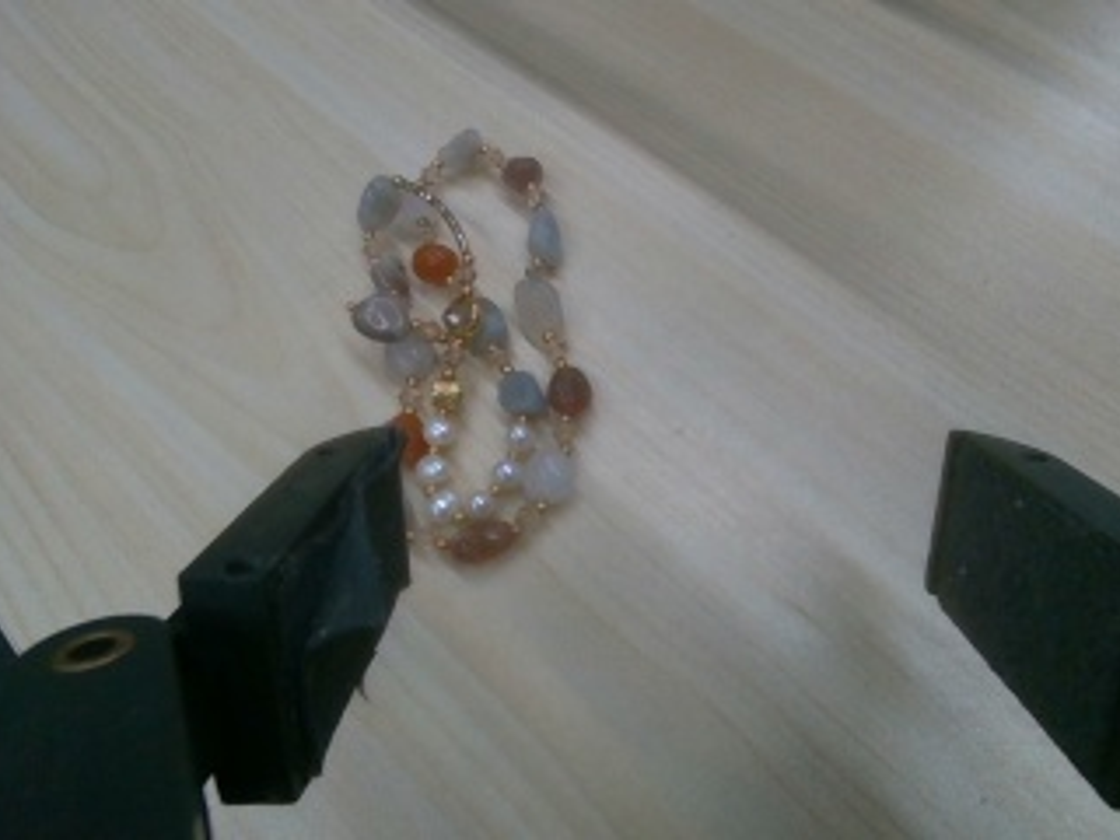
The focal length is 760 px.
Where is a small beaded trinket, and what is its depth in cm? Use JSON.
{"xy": [470, 526], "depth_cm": 12.9}
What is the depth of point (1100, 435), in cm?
13.0
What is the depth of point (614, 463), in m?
0.134
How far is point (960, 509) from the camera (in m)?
0.090
